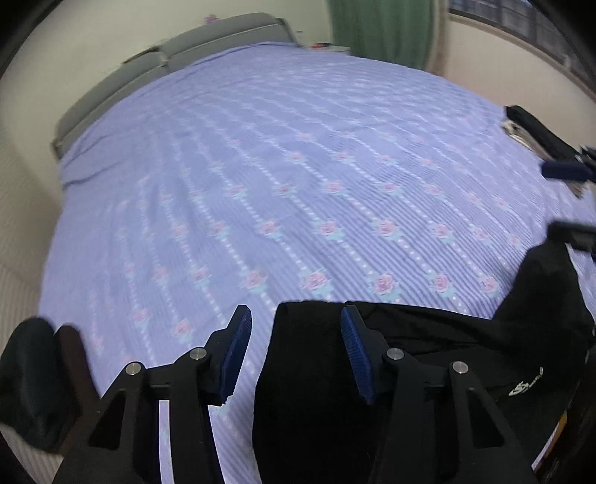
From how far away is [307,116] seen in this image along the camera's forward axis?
40.6 centimetres

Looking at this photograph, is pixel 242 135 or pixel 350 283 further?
pixel 242 135

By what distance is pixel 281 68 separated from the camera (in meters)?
0.724

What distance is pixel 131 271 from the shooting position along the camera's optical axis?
274 mm

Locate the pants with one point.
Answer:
[317, 390]

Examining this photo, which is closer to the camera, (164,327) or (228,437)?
(228,437)

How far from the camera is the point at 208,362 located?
0.072 m

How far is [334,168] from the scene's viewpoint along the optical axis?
304mm

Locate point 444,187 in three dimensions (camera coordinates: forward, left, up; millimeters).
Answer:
(265, -211, 93)

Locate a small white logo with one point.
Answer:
[525, 385]

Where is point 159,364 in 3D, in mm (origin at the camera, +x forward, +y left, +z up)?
(202, 151, -125)

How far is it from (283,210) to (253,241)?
0.054 metres

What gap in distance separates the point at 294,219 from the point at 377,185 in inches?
4.74

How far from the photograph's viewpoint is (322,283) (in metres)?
0.225

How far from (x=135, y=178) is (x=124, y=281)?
287mm

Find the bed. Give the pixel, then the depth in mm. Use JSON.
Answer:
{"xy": [298, 167], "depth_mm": 315}

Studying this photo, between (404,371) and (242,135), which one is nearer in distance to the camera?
(404,371)

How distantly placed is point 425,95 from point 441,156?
1.136 feet

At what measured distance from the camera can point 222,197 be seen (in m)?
0.309

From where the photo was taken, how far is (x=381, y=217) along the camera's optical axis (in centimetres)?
25.2
